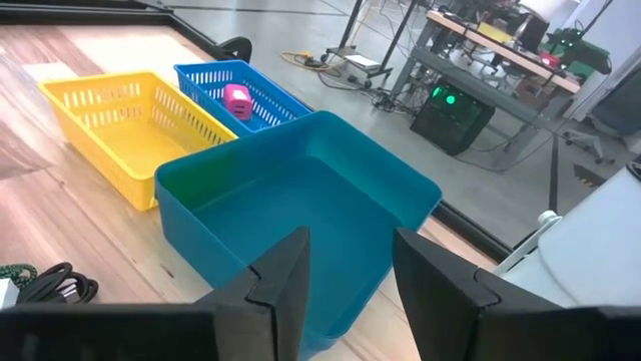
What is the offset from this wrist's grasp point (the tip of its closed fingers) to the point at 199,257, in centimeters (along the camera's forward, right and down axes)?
(14.3, -10.6, 3.9)

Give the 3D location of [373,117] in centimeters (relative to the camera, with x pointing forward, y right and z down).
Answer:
(277.6, 43.3, -55.1)

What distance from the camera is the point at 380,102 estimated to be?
10.008 feet

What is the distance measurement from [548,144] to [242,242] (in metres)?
4.595

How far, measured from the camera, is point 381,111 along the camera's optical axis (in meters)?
2.926

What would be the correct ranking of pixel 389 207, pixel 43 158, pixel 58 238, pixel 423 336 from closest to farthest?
pixel 423 336 → pixel 58 238 → pixel 43 158 → pixel 389 207

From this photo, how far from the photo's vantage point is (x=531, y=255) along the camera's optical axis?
321 millimetres

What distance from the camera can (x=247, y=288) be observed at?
0.211 feet

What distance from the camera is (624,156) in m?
3.652

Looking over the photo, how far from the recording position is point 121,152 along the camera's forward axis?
33.9cm

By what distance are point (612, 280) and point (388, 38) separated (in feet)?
11.490

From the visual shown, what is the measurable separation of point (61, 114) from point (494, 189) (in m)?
2.799

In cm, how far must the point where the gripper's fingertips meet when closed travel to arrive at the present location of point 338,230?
26.4

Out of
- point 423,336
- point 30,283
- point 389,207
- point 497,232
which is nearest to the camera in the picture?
point 423,336

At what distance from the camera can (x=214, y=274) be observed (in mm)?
250

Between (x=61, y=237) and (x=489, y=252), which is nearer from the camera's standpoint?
(x=61, y=237)

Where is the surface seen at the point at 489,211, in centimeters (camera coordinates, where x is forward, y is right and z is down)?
(229.2, 118.1, 20.1)

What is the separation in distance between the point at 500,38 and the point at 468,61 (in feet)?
1.089

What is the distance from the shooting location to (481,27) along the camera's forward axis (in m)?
2.533

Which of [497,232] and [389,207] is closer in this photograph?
[389,207]

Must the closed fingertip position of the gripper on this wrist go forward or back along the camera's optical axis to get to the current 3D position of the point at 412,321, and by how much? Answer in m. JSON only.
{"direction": "back", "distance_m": 0.019}

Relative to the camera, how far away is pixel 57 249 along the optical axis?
0.809 feet

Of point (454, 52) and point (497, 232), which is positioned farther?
point (454, 52)

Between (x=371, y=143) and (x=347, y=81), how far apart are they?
2917 mm

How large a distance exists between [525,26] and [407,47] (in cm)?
102.5

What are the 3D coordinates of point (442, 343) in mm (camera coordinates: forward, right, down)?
(72, 27, 36)

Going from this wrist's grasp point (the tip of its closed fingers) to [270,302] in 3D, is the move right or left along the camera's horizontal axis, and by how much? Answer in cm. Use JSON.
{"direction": "left", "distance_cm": 2.0}
